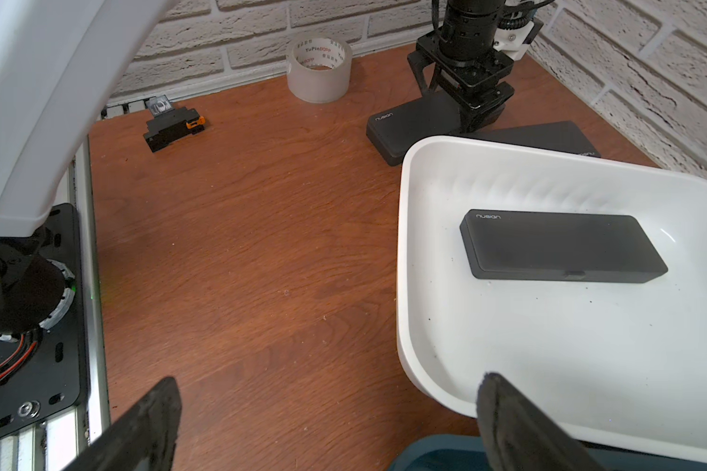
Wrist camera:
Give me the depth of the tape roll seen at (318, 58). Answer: About 50.2 cm
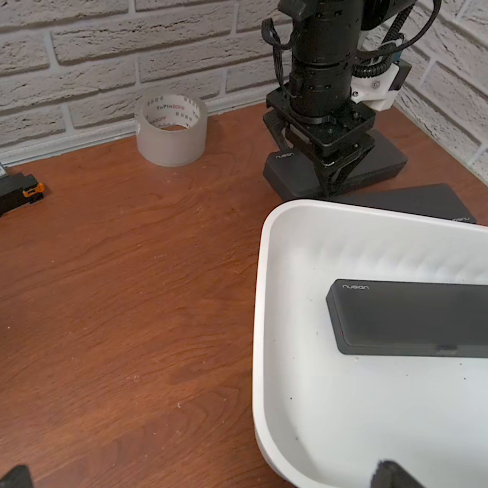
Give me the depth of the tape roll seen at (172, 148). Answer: About 46.2 cm
